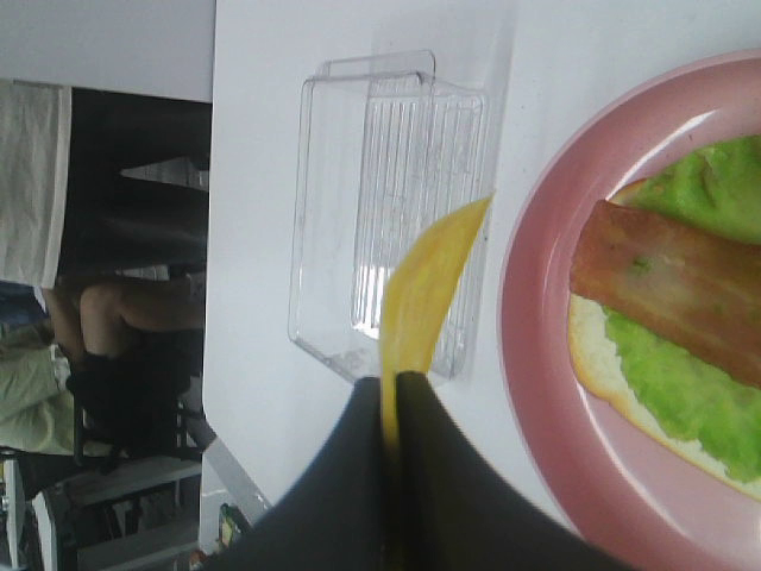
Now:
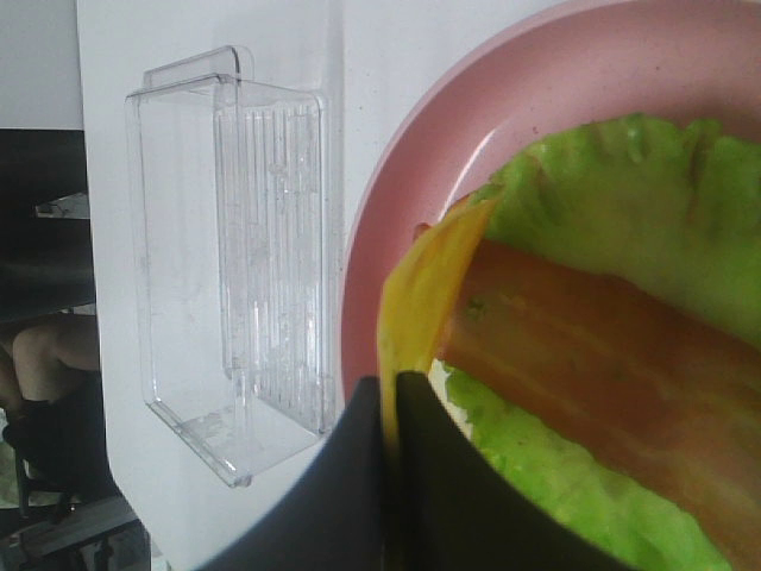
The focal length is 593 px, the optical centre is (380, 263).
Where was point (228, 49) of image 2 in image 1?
[426, 52]
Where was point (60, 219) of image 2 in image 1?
[157, 184]
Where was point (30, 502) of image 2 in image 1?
[84, 451]
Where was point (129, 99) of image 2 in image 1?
[306, 83]
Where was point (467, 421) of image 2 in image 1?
[617, 355]
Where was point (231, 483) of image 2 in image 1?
hidden
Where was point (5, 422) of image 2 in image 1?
[68, 372]
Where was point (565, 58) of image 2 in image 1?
[730, 86]
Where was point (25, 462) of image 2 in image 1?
[83, 411]
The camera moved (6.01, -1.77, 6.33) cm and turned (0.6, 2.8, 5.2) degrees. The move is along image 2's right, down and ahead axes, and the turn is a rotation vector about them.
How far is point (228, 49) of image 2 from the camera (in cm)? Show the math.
In image 1: (426, 52)
Lens distortion: small
Corrected for the turn = (426, 52) rotated by (-0.6, -2.8, -5.2) degrees = (378, 57)
Parallax in x = 378 - 228 = 150 px
Pixels from centre = 378 - 380 = -2 px
Depth = (focal length * move right - pixels from centre * move ahead) / parallax = (593 * 6.01 - (-2) * 6.33) / 150 = (3563.93 - (-12.66)) / 150 = 3576.59 / 150 = 23.8 cm
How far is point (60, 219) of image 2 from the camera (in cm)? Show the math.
In image 1: (157, 184)
Lens distortion: small
Corrected for the turn = (157, 184) rotated by (-0.6, -2.8, -5.2) degrees = (117, 211)
Parallax in x = 117 - 60 = 57 px
Pixels from centre = 117 - 380 = -263 px
Depth = (focal length * move right - pixels from centre * move ahead) / parallax = (593 * 6.01 - (-263) * 6.33) / 57 = (3563.93 - (-1664.79)) / 57 = 5228.72 / 57 = 91.7 cm
